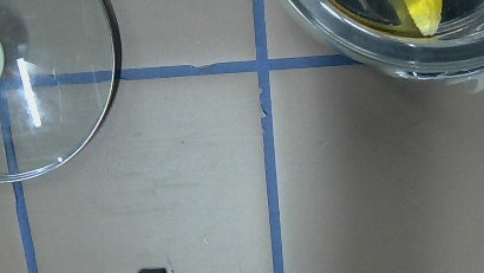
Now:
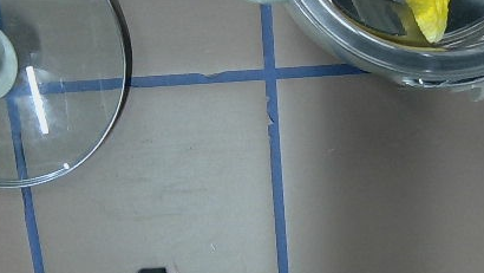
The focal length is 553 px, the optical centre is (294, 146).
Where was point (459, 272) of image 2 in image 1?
[458, 267]
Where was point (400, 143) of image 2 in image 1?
[397, 136]
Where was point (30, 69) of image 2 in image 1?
[21, 61]
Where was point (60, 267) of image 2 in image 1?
[53, 262]
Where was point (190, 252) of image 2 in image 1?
[184, 247]
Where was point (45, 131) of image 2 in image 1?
[35, 125]
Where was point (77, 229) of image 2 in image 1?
[69, 224]
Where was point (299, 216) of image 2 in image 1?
[293, 211]
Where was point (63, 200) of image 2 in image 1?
[54, 194]
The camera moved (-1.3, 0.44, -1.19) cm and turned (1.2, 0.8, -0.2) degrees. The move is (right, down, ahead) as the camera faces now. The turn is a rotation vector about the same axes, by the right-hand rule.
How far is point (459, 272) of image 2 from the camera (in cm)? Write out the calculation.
Match in image 1: (458, 267)
Lens distortion: small
With the camera's turn undone = (458, 267) rotated by (-1.2, -0.8, 0.2) degrees = (450, 279)
Disparity in x = 450 - 459 = -9 px, too small to triangulate
Depth ≈ 53.8 cm
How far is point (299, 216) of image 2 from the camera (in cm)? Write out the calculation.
Match in image 1: (293, 211)
Lens distortion: small
With the camera's turn undone = (293, 211) rotated by (-1.2, -0.8, 0.2) degrees = (285, 223)
Disparity in x = 285 - 299 = -14 px
Pixels from centre = 285 - 294 = -9 px
Depth = (focal length * move right - pixels from centre * move ahead) / disparity = (553 * (-1.3) - (-9) * (-1.19)) / (-14) = (-718.9 - 10.71) / (-14) = -729.61 / (-14) = 52.1 cm
